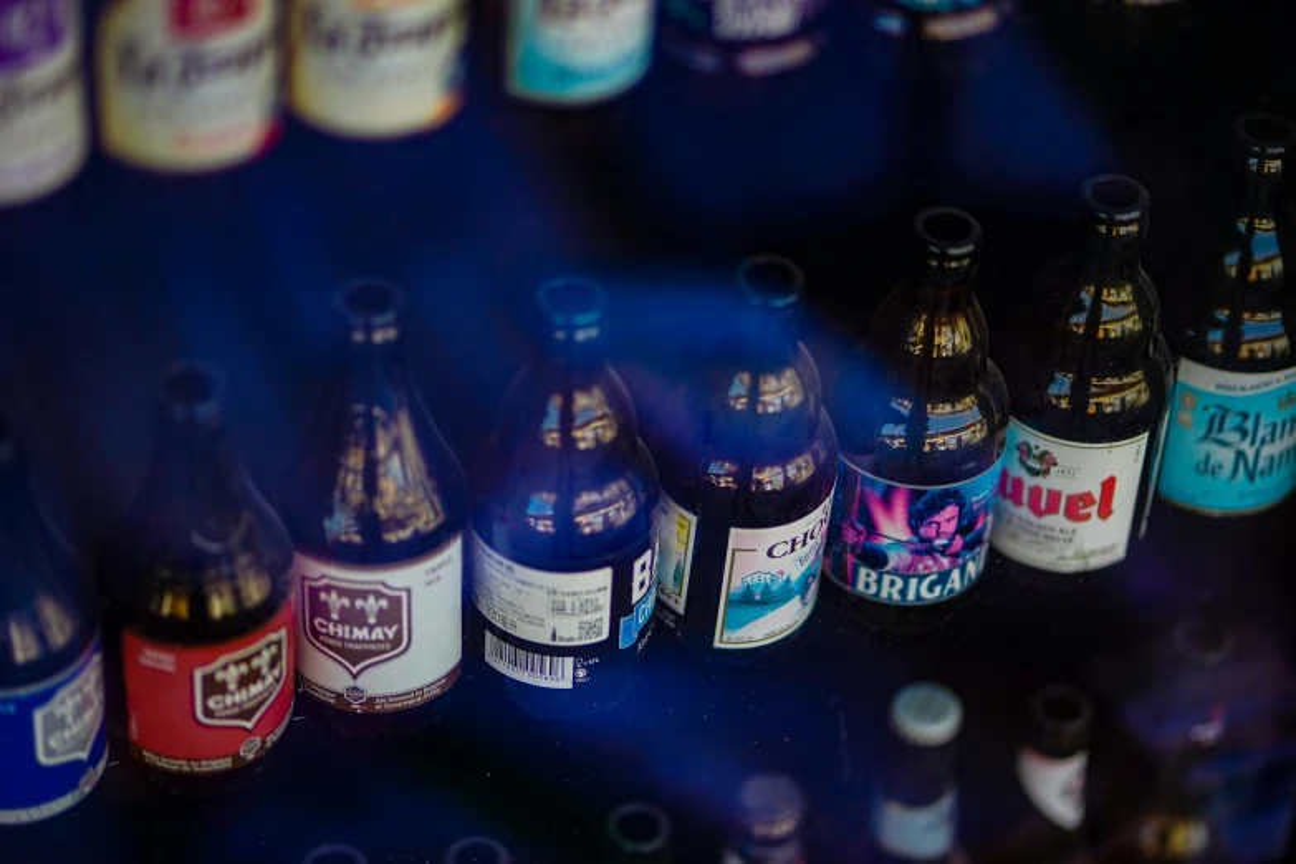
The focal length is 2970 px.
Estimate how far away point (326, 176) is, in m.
1.082
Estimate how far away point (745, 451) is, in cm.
116.4
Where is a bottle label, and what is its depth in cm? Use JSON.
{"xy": [561, 614], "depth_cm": 114.6}
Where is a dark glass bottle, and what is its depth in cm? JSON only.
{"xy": [376, 537], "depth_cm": 110.9}
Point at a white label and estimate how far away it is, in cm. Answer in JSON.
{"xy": [379, 629], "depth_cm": 112.3}
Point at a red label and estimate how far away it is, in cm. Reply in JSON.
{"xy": [209, 697], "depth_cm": 109.3}
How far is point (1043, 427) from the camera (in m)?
1.238
